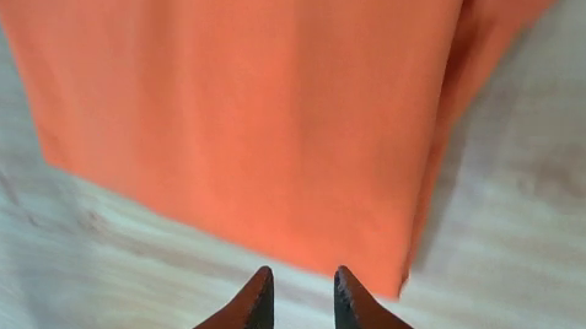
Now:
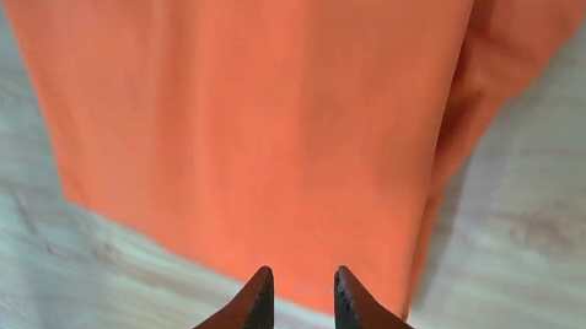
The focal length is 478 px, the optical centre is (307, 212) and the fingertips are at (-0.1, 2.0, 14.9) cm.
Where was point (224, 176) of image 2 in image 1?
[212, 129]
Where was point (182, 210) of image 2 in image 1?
[168, 168]
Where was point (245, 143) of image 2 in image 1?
[234, 92]
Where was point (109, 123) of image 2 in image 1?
[90, 76]
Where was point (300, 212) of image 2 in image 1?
[294, 166]
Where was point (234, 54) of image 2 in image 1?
out of view
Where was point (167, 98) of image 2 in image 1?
[150, 45]
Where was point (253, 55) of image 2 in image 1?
out of view
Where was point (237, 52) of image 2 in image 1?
out of view
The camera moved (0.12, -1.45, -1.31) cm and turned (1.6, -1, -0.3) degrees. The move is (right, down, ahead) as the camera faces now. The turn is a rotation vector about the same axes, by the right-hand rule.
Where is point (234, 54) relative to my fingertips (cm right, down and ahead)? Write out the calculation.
In image 1: out of view, so can't triangulate
Depth by eye ≈ 18.4 cm
Right of the camera = (x - centre x) × depth / focal length = (234 - 307) × 18.4 / 478 = -2.8 cm
Down from the camera = (y - centre y) × depth / focal length = (54 - 212) × 18.4 / 478 = -6.1 cm
Offset = (right, down, depth) - fingertips = (-2.8, -6.1, 18.4) - (-0.1, 2.0, 14.9) = (-2.7, -8.1, 3.5) cm
Would the fingertips close on that exact spot? no
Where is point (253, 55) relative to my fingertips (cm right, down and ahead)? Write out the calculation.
In image 1: out of view, so can't triangulate
Depth by eye ≈ 18.0 cm
Right of the camera = (x - centre x) × depth / focal length = (253 - 307) × 18.0 / 478 = -2.0 cm
Down from the camera = (y - centre y) × depth / focal length = (55 - 212) × 18.0 / 478 = -5.9 cm
Offset = (right, down, depth) - fingertips = (-2.0, -5.9, 18.0) - (-0.1, 2.0, 14.9) = (-1.9, -7.9, 3.1) cm
Would the fingertips close on that exact spot? no
